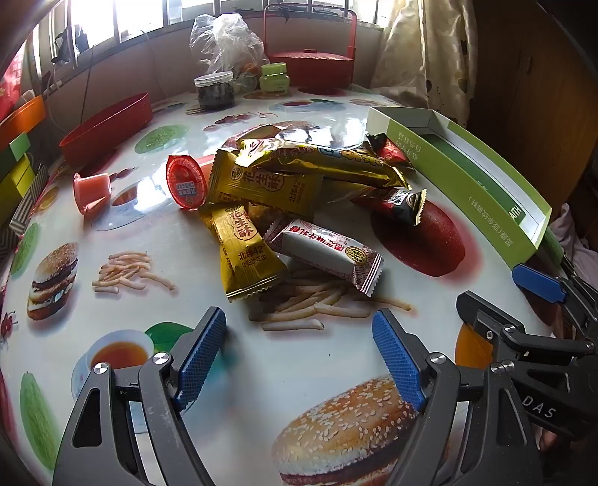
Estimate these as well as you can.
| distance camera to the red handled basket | 36.9cm |
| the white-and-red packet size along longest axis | 6.2cm |
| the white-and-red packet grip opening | 2.4cm |
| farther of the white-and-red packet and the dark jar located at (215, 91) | the dark jar |
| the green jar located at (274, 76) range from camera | 33.9cm |
